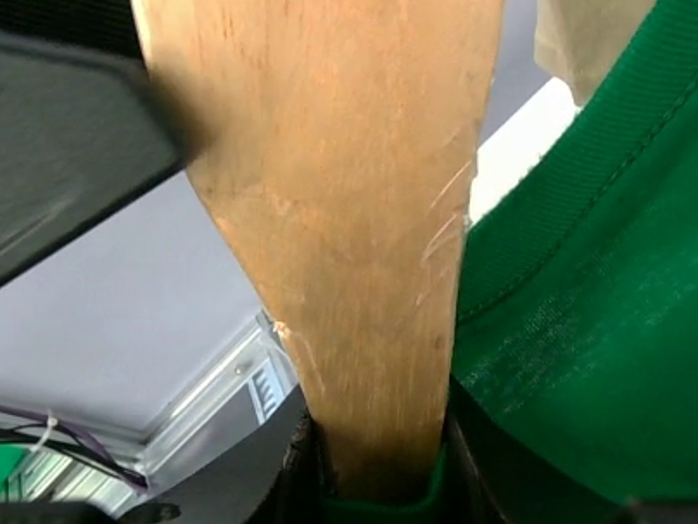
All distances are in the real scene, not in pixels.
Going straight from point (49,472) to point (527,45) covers 742 mm.
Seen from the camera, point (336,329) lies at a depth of 96 mm.
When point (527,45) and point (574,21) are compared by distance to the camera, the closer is point (574,21).
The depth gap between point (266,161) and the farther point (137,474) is 629 mm.
